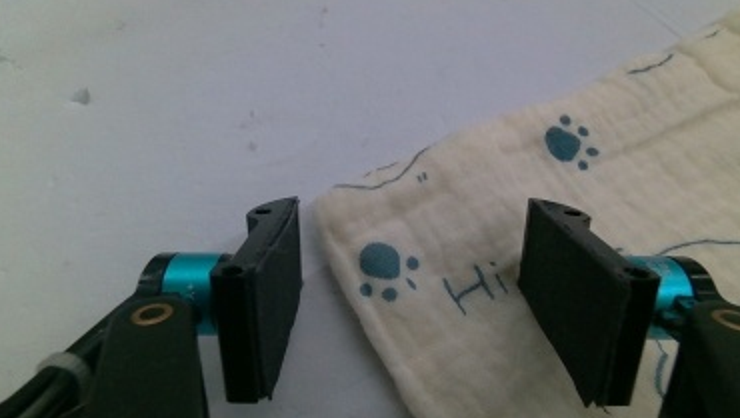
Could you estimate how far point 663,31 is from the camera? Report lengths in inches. 6.1
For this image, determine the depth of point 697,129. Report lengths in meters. 0.134
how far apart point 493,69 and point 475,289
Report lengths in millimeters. 77
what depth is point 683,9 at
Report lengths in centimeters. 16.1
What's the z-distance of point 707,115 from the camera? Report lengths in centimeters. 13.6
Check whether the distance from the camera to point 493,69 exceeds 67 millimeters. Yes.
